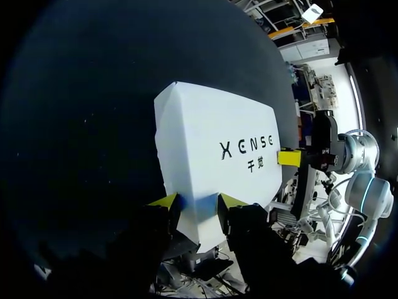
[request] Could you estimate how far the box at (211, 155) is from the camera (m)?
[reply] Around 0.109 m.
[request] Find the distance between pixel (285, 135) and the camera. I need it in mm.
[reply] Maybe 358 mm.
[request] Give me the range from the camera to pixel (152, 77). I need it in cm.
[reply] I'd estimate 12.0 cm.
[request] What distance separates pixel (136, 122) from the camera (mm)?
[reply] It's 114 mm away.
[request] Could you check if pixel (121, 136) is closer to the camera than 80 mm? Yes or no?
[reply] no
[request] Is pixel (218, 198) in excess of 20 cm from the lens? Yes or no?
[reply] no
